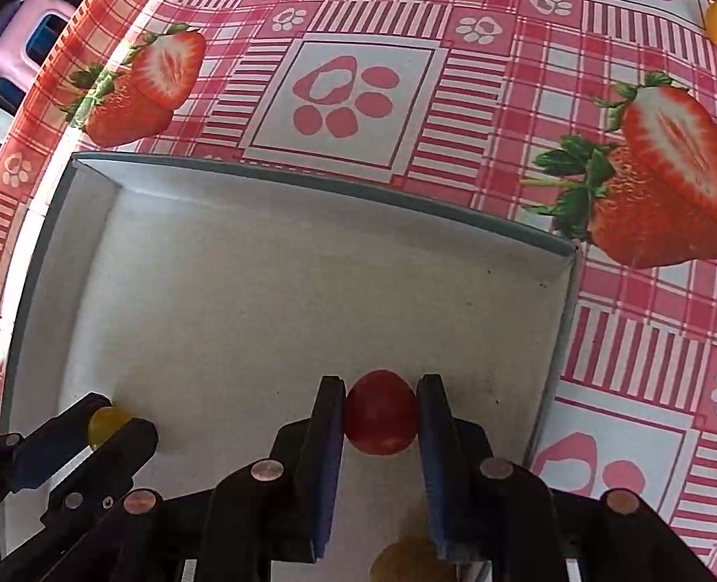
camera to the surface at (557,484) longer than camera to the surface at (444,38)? Nope.
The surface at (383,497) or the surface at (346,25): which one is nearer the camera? The surface at (383,497).
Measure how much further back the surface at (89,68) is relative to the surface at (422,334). Approx. 5.0 cm.
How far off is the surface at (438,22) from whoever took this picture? Approx. 16.0 cm.
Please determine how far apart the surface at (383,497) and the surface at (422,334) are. Approx. 5.4 cm.
